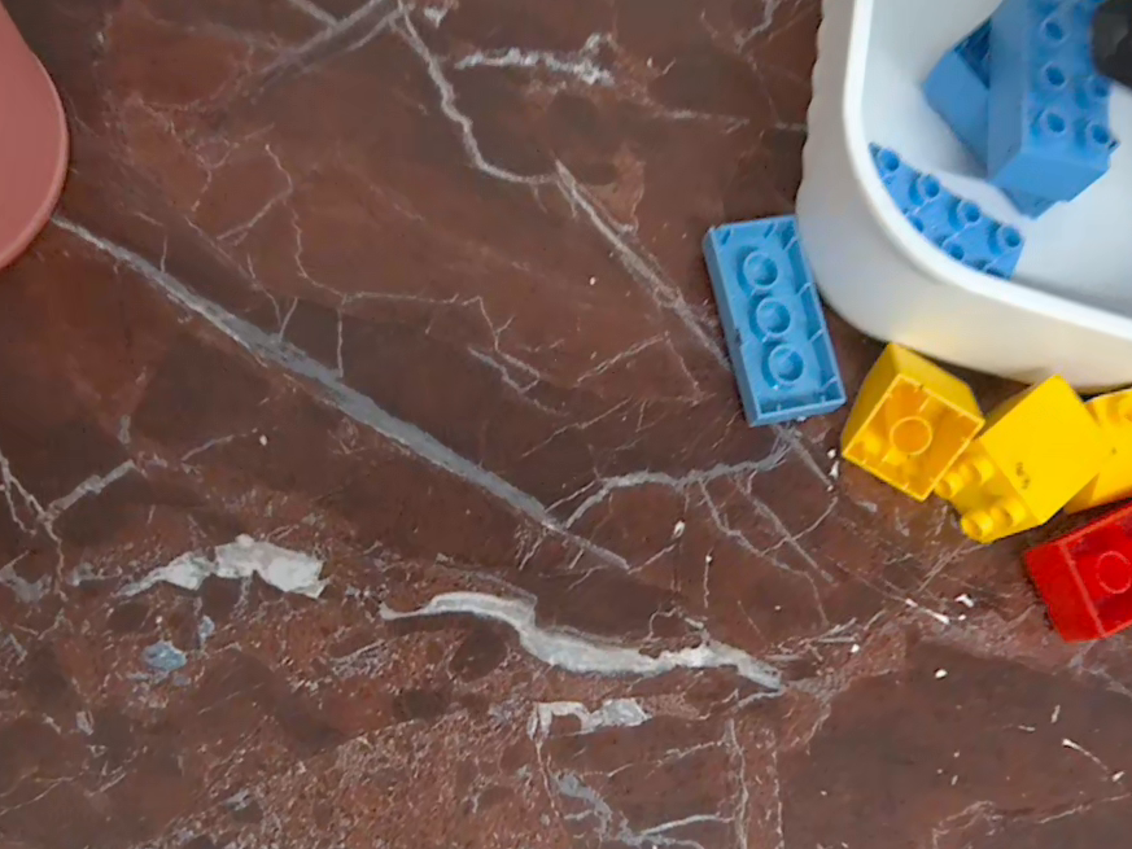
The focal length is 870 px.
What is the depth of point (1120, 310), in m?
0.322
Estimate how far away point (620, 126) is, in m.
0.308
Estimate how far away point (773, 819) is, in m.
0.269
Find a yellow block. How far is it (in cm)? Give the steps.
Pixel: (910, 427)
Endpoints: (859, 392), (959, 452)
Size in pixels = √((959 − 859)² + (452 − 392)²) = 117 px
Actual size ≈ 3.7 cm
Depth = focal length × actual size ÷ size in pixels = 870 × 3.7 ÷ 117 = 27.5 cm
